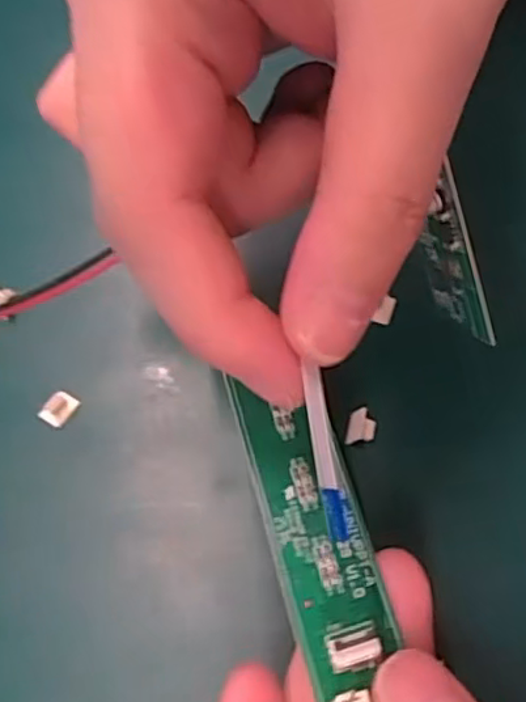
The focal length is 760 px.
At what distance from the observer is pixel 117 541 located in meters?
0.18

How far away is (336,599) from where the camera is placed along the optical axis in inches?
5.34

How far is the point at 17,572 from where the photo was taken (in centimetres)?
17.6

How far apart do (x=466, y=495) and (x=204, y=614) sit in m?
0.07

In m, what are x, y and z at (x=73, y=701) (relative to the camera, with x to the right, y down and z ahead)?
(-0.038, 0.071, 0.164)

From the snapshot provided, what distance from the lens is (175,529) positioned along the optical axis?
17.7cm

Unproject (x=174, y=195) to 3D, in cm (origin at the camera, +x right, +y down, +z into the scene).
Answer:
(-1.2, -2.3, 10.9)

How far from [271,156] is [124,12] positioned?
3.6 centimetres

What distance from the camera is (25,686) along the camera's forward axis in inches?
6.53

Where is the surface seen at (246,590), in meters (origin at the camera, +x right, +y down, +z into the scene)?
(-0.003, 0.051, 0.169)

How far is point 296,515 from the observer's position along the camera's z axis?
5.62 inches

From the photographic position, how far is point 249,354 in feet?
0.39

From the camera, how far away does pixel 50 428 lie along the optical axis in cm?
18.9

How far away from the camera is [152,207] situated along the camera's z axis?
109 mm

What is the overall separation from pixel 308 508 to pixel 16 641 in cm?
7.3

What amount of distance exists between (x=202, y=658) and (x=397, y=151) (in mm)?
113

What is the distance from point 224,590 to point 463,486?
61 mm
